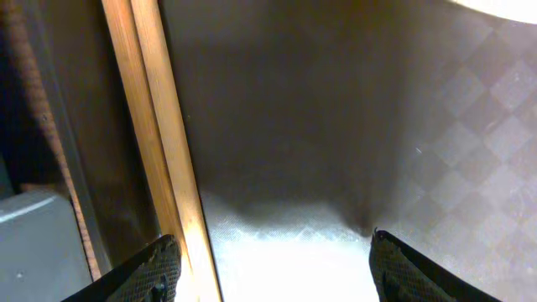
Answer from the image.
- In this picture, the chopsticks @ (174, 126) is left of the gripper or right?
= left
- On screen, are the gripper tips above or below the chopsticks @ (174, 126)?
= below
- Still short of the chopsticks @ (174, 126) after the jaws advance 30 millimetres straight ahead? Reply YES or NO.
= NO
